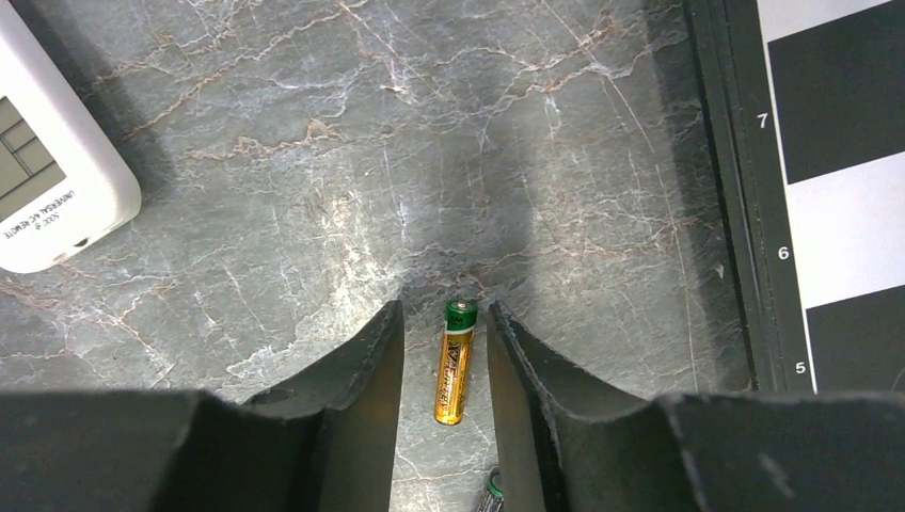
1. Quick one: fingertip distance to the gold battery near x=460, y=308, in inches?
0.2
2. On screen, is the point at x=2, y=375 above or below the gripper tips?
below
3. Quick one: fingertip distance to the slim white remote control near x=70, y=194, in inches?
4.4
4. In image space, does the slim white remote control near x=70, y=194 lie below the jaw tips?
no
